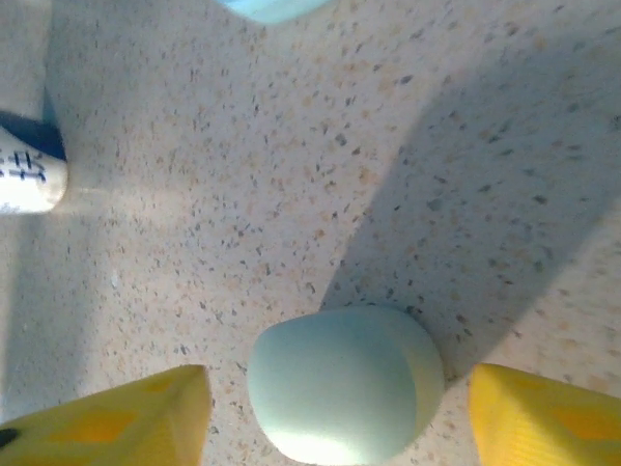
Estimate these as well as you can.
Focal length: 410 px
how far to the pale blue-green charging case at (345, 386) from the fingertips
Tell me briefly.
0.3 centimetres from the fingertips.
